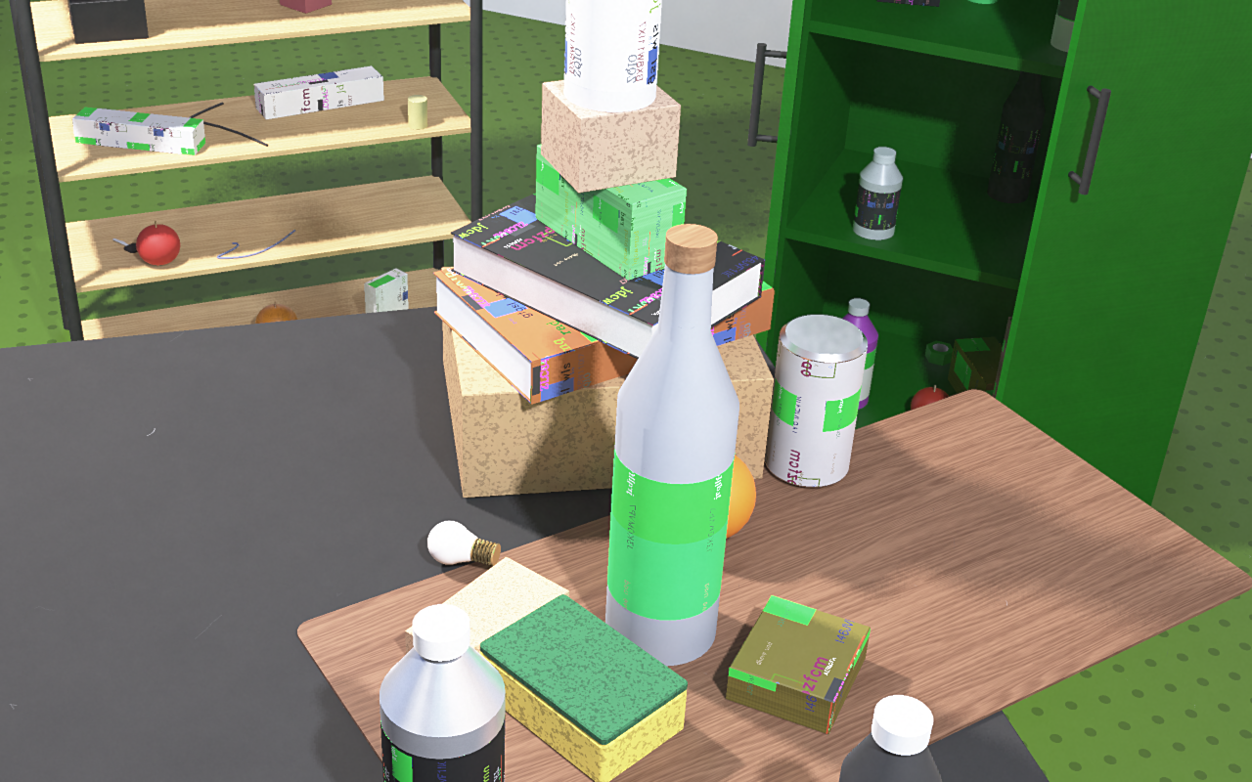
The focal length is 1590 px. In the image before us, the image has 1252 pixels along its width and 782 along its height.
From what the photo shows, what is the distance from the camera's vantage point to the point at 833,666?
102.3 centimetres

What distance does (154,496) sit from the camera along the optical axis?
119.0 cm

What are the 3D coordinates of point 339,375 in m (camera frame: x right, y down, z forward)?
(-0.241, -0.013, 1.340)

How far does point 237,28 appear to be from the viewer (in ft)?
7.254

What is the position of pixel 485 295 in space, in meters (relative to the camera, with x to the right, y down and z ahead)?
(-0.106, -0.072, 1.201)

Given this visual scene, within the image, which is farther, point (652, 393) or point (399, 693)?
point (652, 393)

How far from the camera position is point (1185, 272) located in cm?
201.1

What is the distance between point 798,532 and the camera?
1.186 metres

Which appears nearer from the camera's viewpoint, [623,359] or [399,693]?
[399,693]

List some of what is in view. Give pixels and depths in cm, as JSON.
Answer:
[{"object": "box", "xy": [608, 141], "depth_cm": 112.6}, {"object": "bottle", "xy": [673, 467], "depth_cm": 96.9}]

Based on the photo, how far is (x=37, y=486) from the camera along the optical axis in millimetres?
1193

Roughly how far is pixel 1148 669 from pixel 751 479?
3.419ft

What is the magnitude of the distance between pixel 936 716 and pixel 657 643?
0.186 meters

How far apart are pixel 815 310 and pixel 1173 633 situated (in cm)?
80.5

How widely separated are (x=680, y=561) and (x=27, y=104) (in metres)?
1.683

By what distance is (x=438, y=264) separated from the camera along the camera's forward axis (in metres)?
2.736

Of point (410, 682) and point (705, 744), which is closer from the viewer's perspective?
point (410, 682)

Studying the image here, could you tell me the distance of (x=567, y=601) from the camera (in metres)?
1.046
